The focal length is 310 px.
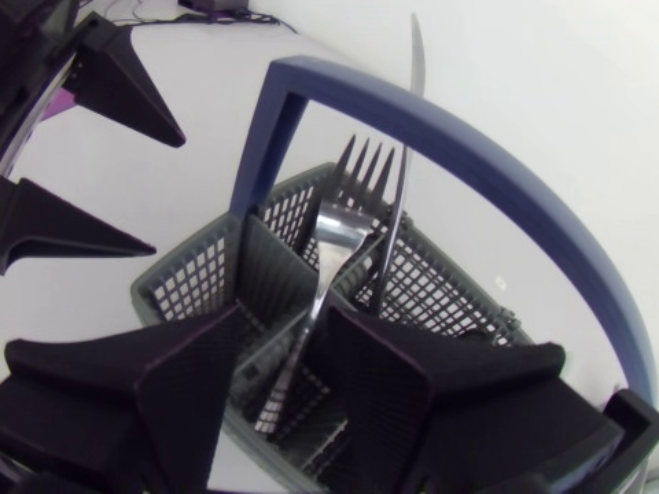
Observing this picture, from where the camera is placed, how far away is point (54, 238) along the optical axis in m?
0.08

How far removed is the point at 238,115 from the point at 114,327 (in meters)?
0.32

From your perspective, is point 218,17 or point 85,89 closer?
point 85,89

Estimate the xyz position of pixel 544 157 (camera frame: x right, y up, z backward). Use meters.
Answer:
(0.413, 0.159, -0.471)

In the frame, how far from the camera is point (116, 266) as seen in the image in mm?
229

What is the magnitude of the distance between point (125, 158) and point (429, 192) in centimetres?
39.6

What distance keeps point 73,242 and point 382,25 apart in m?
0.69

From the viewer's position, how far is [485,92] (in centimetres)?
48.9

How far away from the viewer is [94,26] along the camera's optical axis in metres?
0.10

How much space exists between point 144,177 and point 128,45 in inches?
8.02

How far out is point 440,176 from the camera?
0.45m

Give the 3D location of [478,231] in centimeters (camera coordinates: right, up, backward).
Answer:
(21.3, 2.0, -41.0)

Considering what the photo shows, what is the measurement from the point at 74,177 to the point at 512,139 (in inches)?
27.46

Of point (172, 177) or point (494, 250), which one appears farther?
point (494, 250)

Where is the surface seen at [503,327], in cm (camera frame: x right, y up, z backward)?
(11.5, -5.3, -17.8)

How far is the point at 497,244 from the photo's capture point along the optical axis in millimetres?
408

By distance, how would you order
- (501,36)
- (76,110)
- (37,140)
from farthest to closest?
(501,36) → (76,110) → (37,140)

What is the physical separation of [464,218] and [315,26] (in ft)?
1.98

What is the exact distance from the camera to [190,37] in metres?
0.52

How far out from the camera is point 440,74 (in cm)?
53.0

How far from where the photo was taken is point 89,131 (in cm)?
30.0

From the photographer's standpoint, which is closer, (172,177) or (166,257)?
(166,257)

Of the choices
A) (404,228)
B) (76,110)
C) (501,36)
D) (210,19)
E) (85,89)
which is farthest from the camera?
(210,19)
